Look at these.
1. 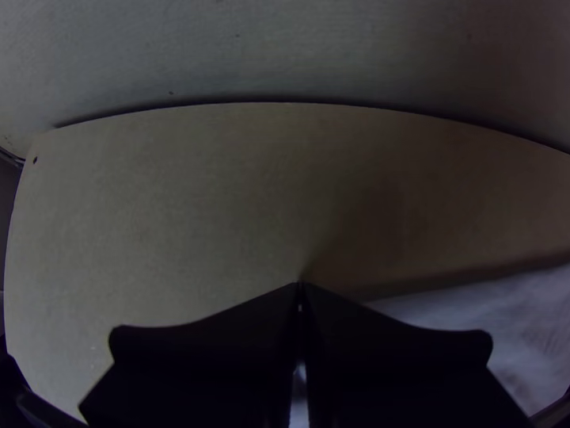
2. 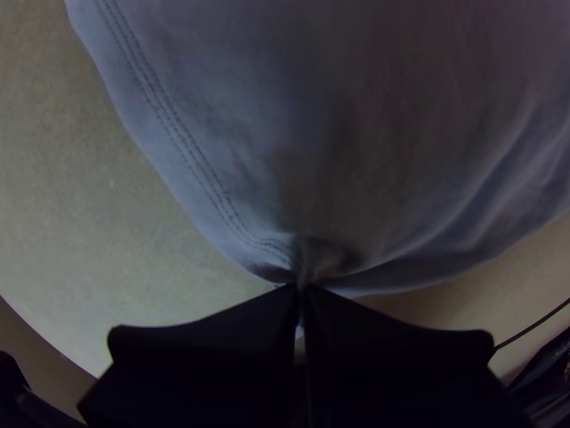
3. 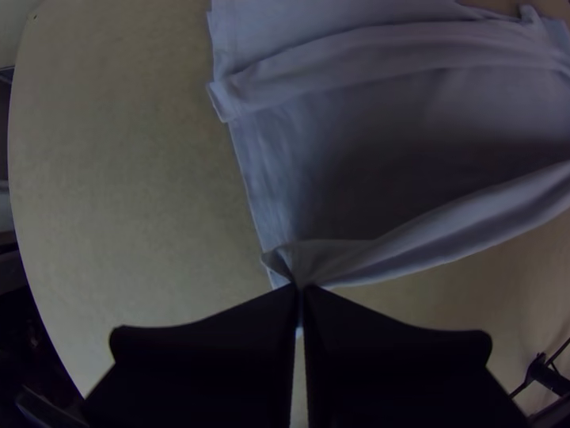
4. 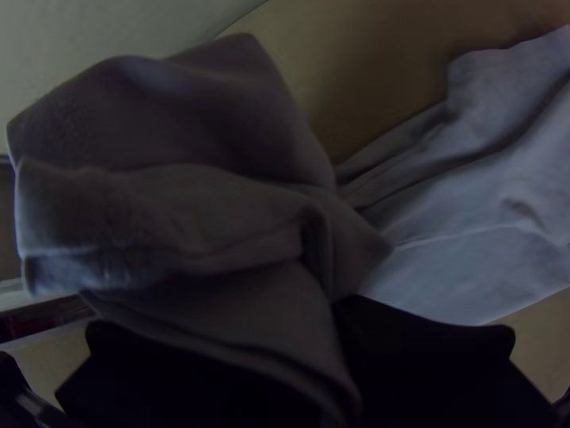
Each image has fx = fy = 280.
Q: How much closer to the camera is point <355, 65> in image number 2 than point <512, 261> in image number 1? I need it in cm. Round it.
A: 5 cm
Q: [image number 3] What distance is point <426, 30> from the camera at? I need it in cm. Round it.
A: 18 cm
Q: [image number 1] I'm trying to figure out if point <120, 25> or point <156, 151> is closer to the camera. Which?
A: point <120, 25>
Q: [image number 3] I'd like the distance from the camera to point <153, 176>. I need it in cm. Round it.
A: 21 cm
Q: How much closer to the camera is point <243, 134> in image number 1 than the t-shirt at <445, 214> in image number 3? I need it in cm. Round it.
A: 3 cm
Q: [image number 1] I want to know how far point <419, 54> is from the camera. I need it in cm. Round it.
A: 12 cm
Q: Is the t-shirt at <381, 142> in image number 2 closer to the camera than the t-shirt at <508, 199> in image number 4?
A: yes
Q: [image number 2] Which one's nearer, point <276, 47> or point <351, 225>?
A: point <276, 47>
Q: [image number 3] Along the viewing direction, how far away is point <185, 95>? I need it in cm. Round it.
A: 20 cm
